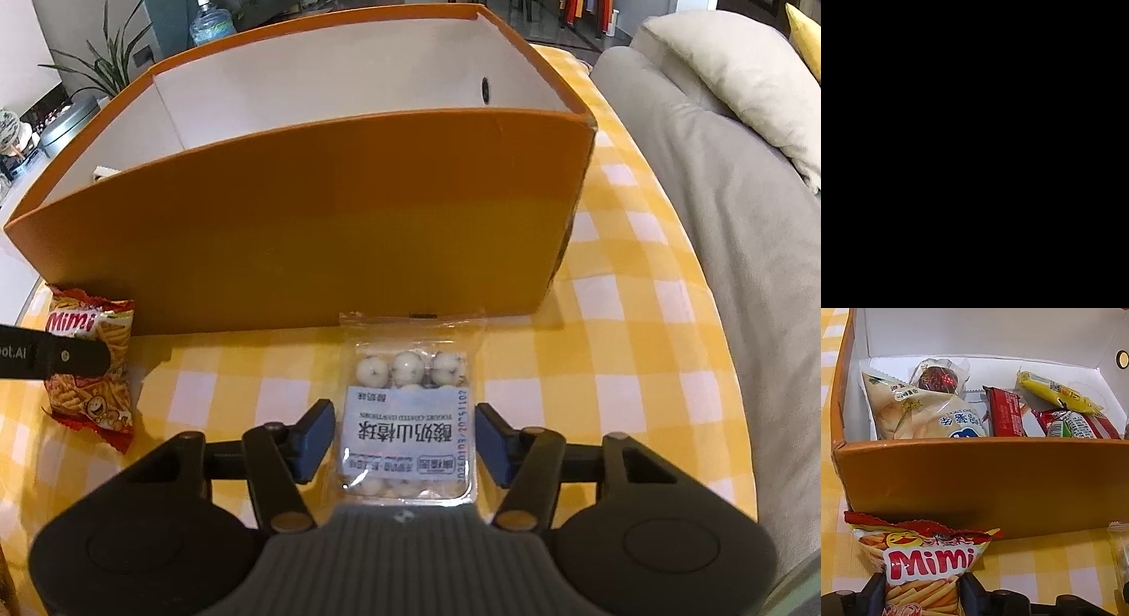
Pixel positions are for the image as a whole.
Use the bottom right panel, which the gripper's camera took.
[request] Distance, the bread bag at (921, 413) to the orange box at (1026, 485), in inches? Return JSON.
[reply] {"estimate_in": 3.2}
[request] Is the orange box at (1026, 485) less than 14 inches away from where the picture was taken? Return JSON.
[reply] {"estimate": true}
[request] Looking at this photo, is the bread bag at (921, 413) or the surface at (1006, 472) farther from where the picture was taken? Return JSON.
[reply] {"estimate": "bread bag at (921, 413)"}
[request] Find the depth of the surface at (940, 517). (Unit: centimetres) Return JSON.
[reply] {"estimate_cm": 15.6}
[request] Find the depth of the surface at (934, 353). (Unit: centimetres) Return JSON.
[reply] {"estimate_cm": 31.2}
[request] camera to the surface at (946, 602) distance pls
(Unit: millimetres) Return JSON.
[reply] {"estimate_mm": 133}
